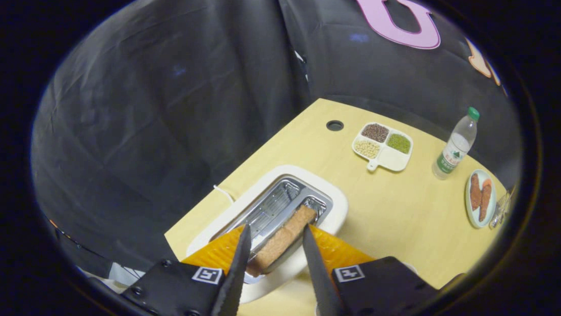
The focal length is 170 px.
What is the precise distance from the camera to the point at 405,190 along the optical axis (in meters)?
0.289

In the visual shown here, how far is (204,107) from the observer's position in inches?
20.84

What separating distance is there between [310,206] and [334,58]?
0.601 m

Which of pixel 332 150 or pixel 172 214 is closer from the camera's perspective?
pixel 332 150

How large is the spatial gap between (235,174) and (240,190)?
62 millimetres

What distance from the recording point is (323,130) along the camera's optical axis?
1.602 feet

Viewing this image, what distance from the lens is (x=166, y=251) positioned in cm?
63.3

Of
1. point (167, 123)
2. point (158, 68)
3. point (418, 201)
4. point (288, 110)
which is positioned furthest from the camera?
point (288, 110)

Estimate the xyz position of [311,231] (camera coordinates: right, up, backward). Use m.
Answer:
(0.025, -0.068, -0.122)

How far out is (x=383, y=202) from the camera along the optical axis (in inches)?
11.39

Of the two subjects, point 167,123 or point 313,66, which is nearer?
point 167,123

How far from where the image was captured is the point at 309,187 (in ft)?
0.589

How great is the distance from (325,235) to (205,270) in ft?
0.299

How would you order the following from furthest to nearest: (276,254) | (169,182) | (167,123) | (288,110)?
(288,110)
(169,182)
(167,123)
(276,254)

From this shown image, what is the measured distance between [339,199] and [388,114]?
56.9cm

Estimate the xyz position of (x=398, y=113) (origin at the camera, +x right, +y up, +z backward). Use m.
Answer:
(0.441, 0.196, -0.489)

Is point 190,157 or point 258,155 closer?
point 258,155

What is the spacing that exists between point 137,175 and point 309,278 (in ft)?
2.100

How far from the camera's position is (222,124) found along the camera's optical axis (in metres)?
0.603

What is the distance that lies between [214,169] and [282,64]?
56.8 centimetres

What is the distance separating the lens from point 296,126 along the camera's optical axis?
0.530 m

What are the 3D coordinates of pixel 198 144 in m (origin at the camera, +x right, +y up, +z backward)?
(-0.309, 0.061, -0.579)

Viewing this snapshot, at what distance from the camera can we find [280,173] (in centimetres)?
20.0
